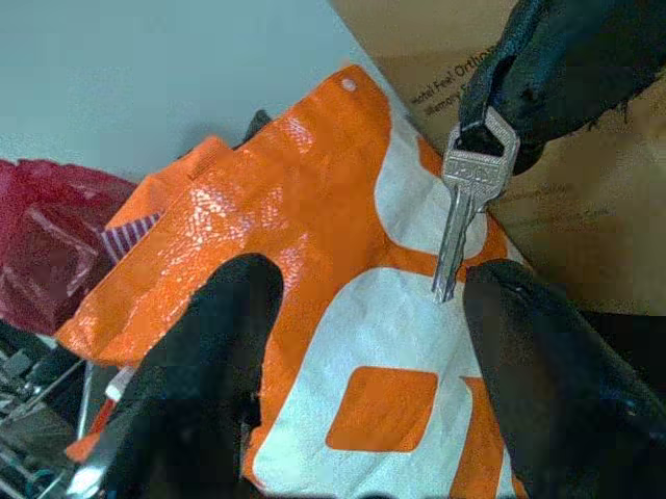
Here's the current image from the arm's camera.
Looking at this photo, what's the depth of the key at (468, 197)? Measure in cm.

Its depth is about 9.8 centimeters.

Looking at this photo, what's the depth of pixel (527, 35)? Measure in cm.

Its depth is about 9.2 centimeters.

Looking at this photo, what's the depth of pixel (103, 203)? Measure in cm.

Its depth is about 62.3 centimeters.

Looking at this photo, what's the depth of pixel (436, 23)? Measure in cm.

Its depth is about 32.4 centimeters.

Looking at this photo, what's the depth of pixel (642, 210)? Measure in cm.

Its depth is about 31.6 centimeters.

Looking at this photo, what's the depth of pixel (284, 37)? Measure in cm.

Its depth is about 59.0 centimeters.

